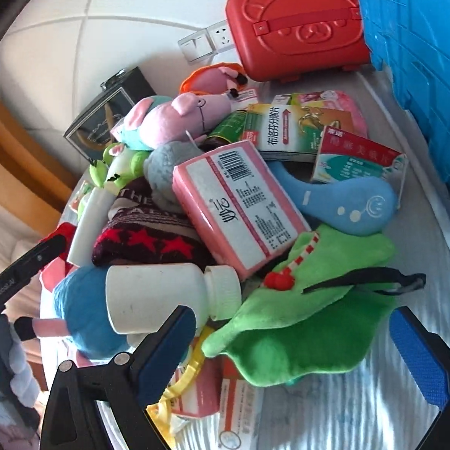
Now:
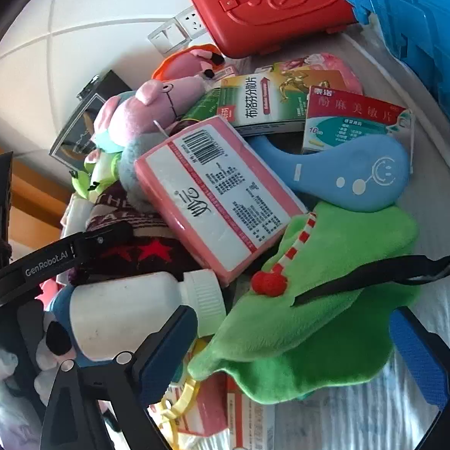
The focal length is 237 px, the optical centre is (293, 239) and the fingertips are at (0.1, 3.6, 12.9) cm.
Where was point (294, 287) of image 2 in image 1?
[300, 284]
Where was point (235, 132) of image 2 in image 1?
[260, 157]
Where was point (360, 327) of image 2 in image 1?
[344, 327]
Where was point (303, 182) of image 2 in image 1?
[310, 206]
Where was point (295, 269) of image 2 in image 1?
[302, 271]
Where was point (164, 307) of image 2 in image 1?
[195, 292]
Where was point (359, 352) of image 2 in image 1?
[342, 346]
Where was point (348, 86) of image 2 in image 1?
[356, 127]
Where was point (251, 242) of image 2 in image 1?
[267, 249]
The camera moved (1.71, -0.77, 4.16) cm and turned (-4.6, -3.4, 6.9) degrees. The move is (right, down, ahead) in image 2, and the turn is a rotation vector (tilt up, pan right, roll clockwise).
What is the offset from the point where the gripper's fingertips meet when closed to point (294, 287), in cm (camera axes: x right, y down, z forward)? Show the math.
Same point in image 1: (300, 284)
Lens distortion: small
Corrected for the turn = (300, 284) rotated by (4.6, 3.4, -6.9) degrees = (318, 263)
Shift in x = 318 - 294 = 24 px
Pixels from centre = 318 - 293 = 25 px
Depth = (focal length × move right - pixels from centre × move ahead) / shift = (237 × 1.71 - 25 × 4.16) / 24 = (405.27 - 104) / 24 = 301.27 / 24 = 12.6 cm
Right of the camera = (x - centre x) × depth / focal length = (294 - 293) × 12.6 / 237 = 0.1 cm
Down from the camera = (y - centre y) × depth / focal length = (287 - 239) × 12.6 / 237 = 2.6 cm
From the fingertips = (right, down, depth) - fingertips = (0.1, 2.6, 12.6) - (0.1, 3.6, 12.9) = (0.0, -1.0, -0.3) cm
Would the fingertips close on that exact spot? maybe
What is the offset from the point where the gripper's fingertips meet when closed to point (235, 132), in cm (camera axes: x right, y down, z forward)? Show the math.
Same point in image 1: (260, 157)
Lens distortion: too large to triangulate
Depth ≈ 17.0 cm
Right of the camera ≈ -4.6 cm
Down from the camera ≈ -8.4 cm
From the fingertips = (right, down, depth) - fingertips = (-4.6, -8.4, 17.0) - (0.1, 3.6, 12.9) = (-4.7, -12.0, 4.1) cm
Would the fingertips close on that exact spot? no
